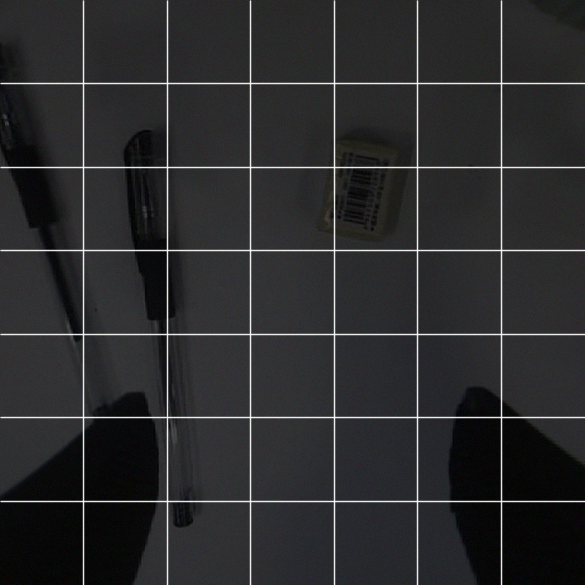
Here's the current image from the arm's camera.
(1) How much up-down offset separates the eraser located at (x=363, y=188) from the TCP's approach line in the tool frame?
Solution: up: 0.016 m
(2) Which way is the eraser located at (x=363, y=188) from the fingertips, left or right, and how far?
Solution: right: 0.023 m
